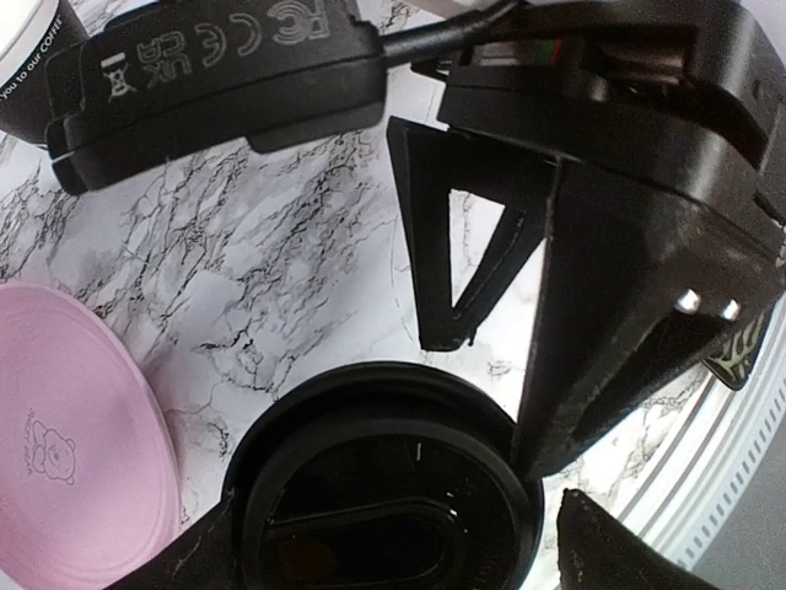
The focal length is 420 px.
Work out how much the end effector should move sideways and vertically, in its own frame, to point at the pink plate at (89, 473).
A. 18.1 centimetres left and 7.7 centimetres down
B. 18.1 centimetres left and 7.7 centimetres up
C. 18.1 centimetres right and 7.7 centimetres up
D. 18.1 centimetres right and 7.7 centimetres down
A

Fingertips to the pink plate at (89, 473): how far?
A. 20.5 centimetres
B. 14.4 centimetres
A

